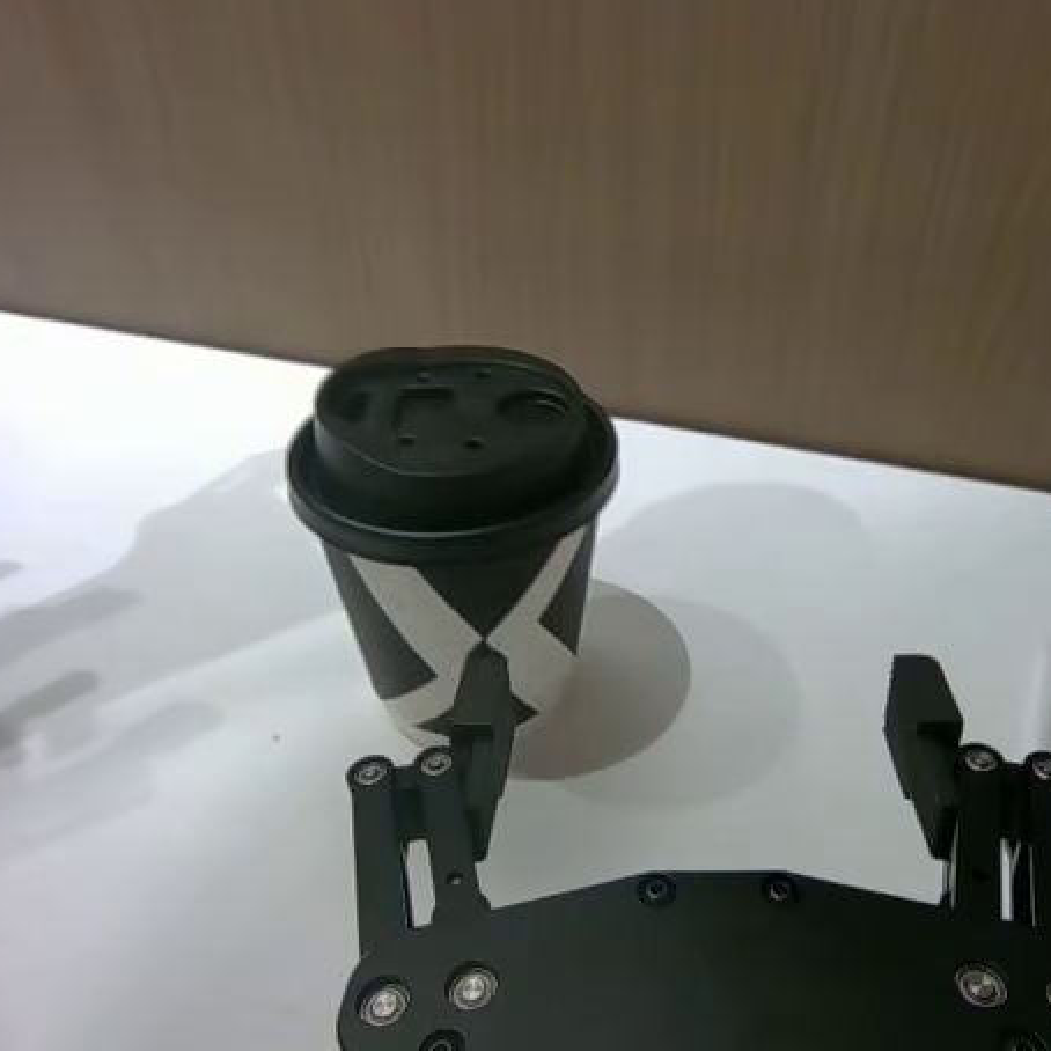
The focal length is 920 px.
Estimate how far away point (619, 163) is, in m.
0.360
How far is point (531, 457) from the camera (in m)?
0.217
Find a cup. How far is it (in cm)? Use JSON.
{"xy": [450, 471], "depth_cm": 21.0}
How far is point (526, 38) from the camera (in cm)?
34.2
